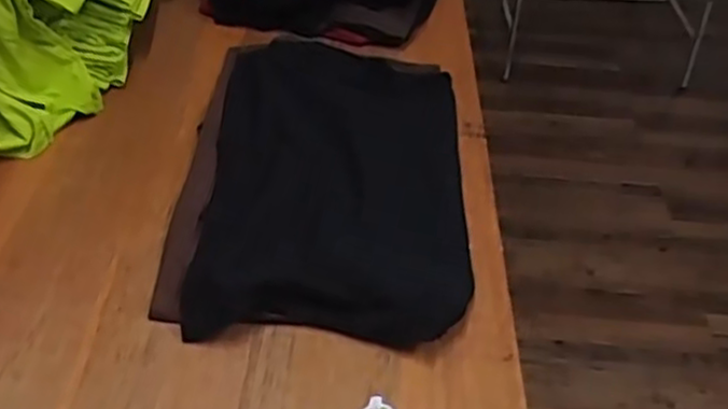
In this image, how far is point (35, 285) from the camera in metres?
0.87

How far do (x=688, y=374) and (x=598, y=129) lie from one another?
3.004 ft

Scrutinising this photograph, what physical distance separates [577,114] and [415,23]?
4.608 feet

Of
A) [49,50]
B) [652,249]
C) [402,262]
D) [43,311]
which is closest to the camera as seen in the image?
[43,311]

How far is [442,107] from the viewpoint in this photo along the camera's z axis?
118.7cm

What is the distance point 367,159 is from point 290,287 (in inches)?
11.13

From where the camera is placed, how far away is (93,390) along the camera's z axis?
79.8 cm

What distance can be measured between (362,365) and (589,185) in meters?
1.64

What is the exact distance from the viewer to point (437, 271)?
940mm

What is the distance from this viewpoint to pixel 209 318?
849mm

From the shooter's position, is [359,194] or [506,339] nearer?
[506,339]

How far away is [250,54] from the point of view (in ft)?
3.87

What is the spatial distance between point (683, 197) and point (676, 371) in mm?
699

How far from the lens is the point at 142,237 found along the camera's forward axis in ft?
3.06

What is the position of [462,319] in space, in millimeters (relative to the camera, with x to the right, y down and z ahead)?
(114, 134, 899)

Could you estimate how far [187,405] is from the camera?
2.610 feet

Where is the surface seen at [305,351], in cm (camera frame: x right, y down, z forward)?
(-6.6, 16.5, 85.8)

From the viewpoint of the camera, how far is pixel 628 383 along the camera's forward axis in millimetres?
1850

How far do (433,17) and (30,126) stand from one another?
687 millimetres

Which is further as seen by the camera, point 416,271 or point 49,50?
point 49,50

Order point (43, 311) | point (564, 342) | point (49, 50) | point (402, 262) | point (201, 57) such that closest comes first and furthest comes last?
point (43, 311) → point (402, 262) → point (49, 50) → point (201, 57) → point (564, 342)

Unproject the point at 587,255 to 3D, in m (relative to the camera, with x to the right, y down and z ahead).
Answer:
(0.605, 0.139, 2.113)

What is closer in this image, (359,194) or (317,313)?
(317,313)
